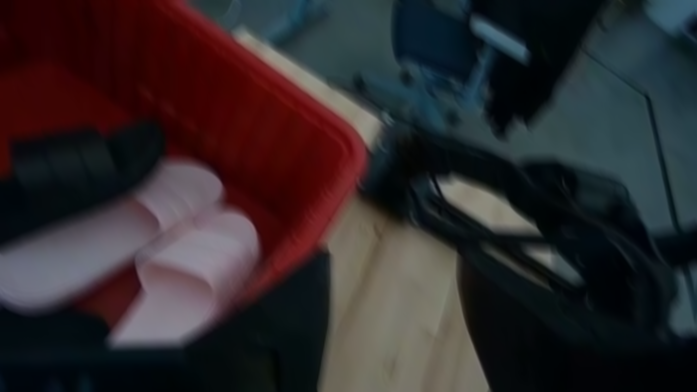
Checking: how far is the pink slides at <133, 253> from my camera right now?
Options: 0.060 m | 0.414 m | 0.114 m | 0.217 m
0.414 m

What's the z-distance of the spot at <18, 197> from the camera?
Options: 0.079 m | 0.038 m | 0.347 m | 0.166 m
0.347 m

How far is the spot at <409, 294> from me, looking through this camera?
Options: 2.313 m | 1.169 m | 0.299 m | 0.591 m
0.591 m

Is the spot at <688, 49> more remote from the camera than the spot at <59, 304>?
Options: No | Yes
Yes

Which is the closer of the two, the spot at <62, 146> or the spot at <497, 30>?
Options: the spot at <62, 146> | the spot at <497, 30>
the spot at <62, 146>

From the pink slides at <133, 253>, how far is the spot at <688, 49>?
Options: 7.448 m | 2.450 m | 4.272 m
7.448 m

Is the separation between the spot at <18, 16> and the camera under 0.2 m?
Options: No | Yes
No

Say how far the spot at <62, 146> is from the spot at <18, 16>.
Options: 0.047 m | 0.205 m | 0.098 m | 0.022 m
0.205 m

